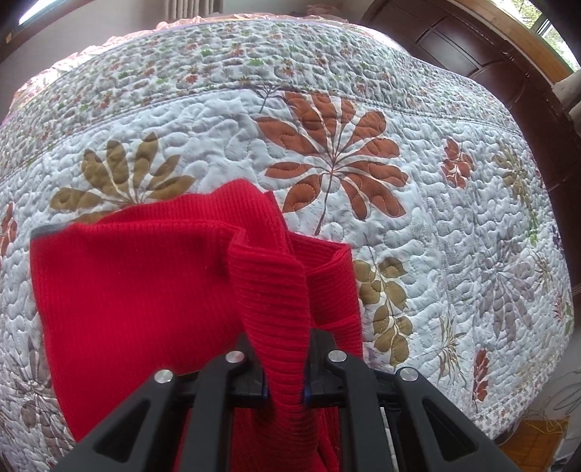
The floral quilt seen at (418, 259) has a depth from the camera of 20.6 centimeters.
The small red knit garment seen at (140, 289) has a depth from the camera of 11.9 centimeters.
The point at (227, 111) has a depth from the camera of 18.3 centimeters.
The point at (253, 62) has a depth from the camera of 19.9 centimeters.
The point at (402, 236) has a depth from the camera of 20.7 centimeters.
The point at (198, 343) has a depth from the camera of 11.7 centimeters.
